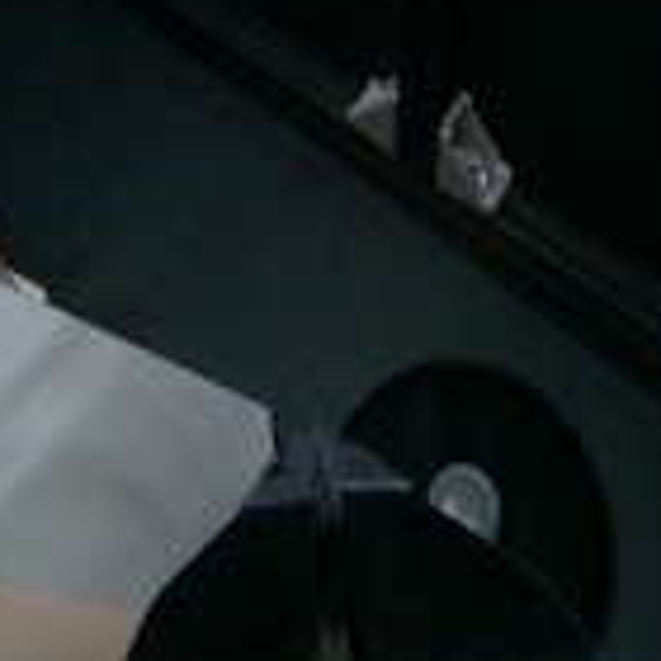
Is pixel (625, 446) more distant from the camera than 30 inches? Return JSON.
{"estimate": false}

Compare pixel (54, 59) with pixel (365, 110): which one is closer to the camera? Return JSON.
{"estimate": "pixel (365, 110)"}

Camera distance of pixel (59, 186), in inches? Roughly is fine. Return JSON.
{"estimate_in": 15}

